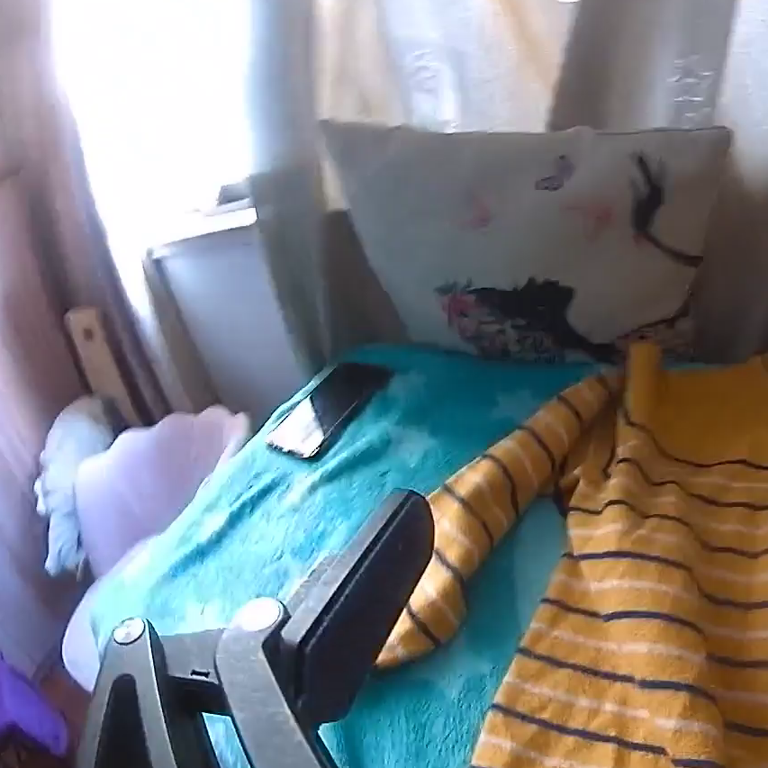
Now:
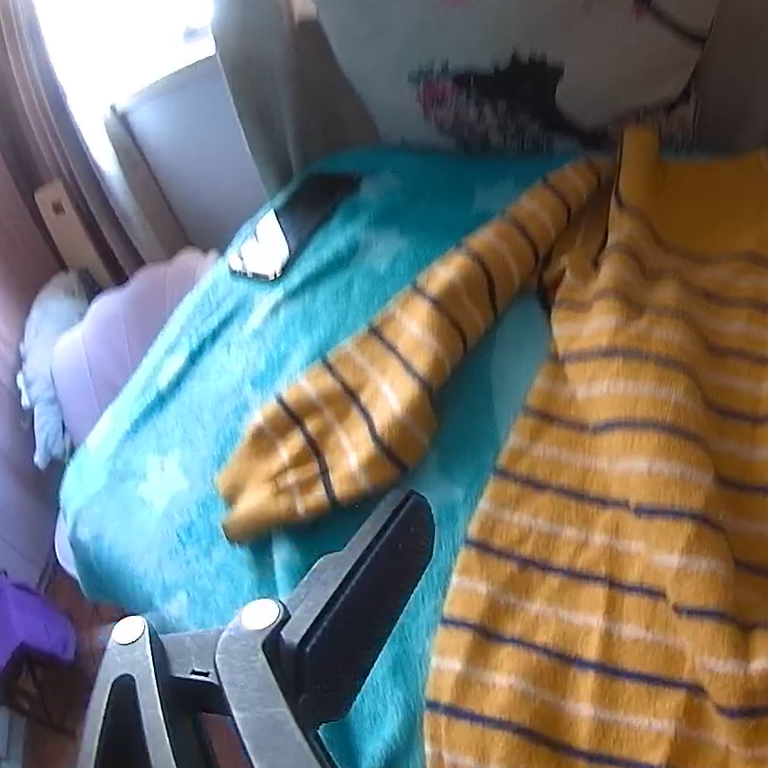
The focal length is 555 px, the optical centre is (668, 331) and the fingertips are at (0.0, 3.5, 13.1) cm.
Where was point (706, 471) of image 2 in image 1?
[700, 652]
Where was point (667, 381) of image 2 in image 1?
[667, 577]
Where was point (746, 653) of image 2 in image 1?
out of view
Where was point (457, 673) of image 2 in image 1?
out of view
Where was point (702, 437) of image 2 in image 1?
[698, 623]
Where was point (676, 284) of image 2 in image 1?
[676, 490]
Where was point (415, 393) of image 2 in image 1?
[447, 580]
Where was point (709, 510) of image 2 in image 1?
[703, 683]
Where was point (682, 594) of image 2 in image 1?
[679, 750]
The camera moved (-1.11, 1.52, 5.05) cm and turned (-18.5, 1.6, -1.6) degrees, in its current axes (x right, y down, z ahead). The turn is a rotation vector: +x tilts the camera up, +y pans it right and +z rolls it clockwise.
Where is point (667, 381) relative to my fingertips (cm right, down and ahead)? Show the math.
In image 1: (667, 577)
Lens distortion: large, but it has little effect on this depth
Without the rotation = (667, 577) rotated by (18.5, -1.6, 1.6) degrees = (648, 383)
Parallax in x = 648 − 667 = -19 px
Pixels from centre = 648 − 668 = -20 px
Depth = (focal length × move right − pixels from centre × move ahead) / parallax = (555 × (-1.11) − (-20) × 5.05) / (-19) = (-616.05 − (-101)) / (-19) = -515.05 / (-19) = 27.1 cm
Right of the camera = (x − centre x) × depth / focal length = (667 − 668) × 27.1 / 555 = 0.0 cm
Down from the camera = (y − centre y) × depth / focal length = (381 − 331) × 27.1 / 555 = 2.4 cm
From the fingertips = (right, down, depth) − fingertips = (0.0, 2.4, 27.1) − (0.0, 3.5, 13.1) = (0.0, -1.1, 14.0) cm
Would the fingertips close on that exact spot? no
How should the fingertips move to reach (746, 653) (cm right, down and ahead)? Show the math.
In image 1: out of view, so can't triangulate
Depth by eye ≈ 17.8 cm
Right of the camera ≈ 2.9 cm
Down from the camera ≈ 11.9 cm
From the fingertips = (right, down, depth) − fingertips = (2.9, 11.9, 17.8) − (0.0, 3.5, 13.1) = (2.9, 8.4, 4.7) cm
Would the fingertips close on that exact spot? no
